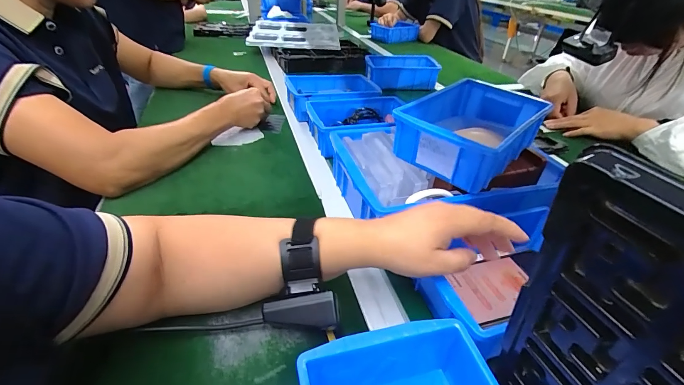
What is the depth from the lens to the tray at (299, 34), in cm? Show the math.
Edge pixels: (249, 33), (339, 38)
Physical size across the line of sight: about 35.2 cm
Size in pixels = sqrt((339 - 249)^2 + (38 - 33)^2) = 90 px
Focal length: about 330 px
Depth = focal length * physical size / size in pixels = 330 * 35.2 / 90 = 129.1 cm
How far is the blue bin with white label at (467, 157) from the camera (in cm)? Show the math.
Edge pixels: (395, 108), (508, 165)
Physical size across the line of sight: about 16.9 cm
Size in pixels = sqrt((508 - 395)^2 + (165 - 108)^2) = 127 px
Depth = focal length * physical size / size in pixels = 330 * 16.9 / 127 = 43.9 cm
